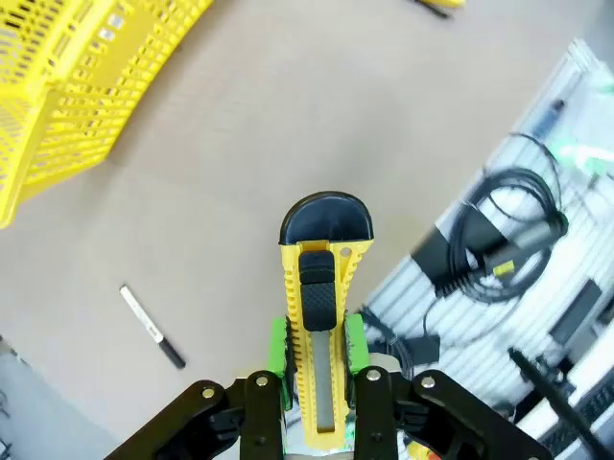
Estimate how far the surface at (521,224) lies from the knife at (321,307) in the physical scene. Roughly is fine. roughly 53 cm
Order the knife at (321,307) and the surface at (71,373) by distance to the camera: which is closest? the knife at (321,307)
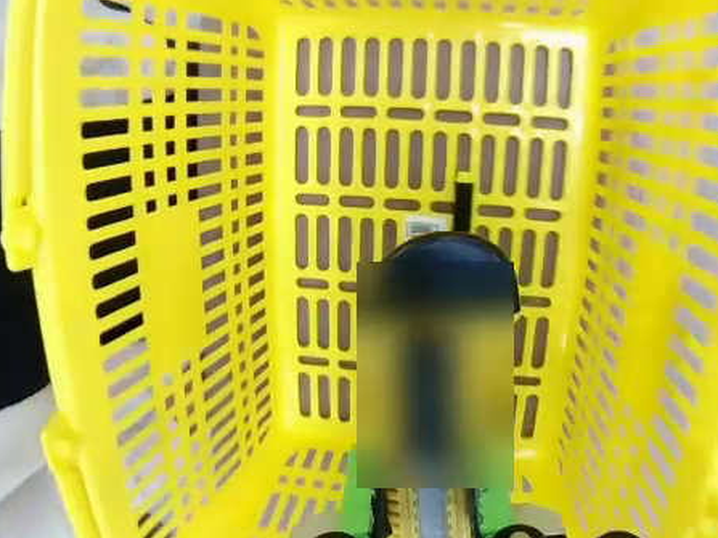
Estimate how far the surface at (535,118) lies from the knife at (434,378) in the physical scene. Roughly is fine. roughly 23 cm
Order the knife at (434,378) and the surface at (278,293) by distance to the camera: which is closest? the knife at (434,378)
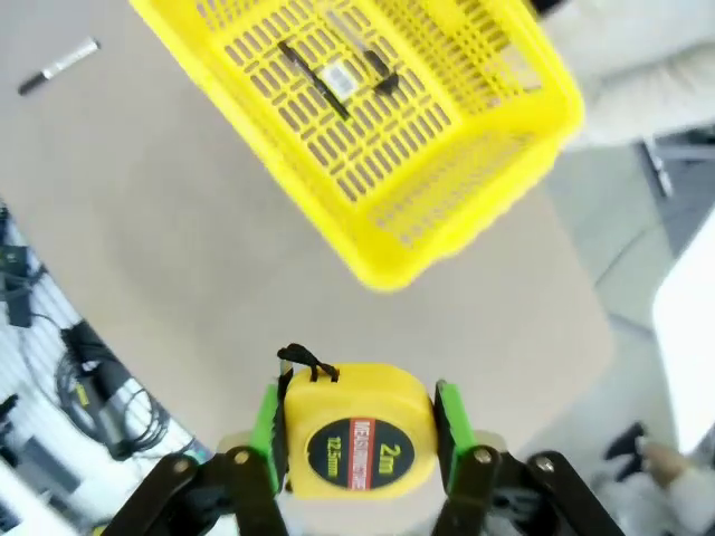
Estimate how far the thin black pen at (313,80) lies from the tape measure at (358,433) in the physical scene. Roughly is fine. roughly 42 cm
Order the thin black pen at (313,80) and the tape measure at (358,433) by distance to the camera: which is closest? the tape measure
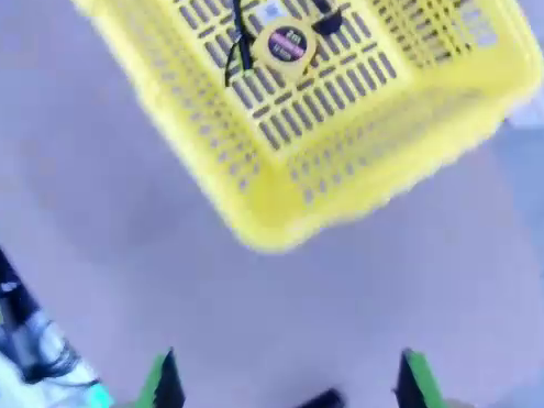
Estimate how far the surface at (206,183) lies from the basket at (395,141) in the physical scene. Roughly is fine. roughly 14 cm
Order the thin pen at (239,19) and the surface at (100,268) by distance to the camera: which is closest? the thin pen at (239,19)
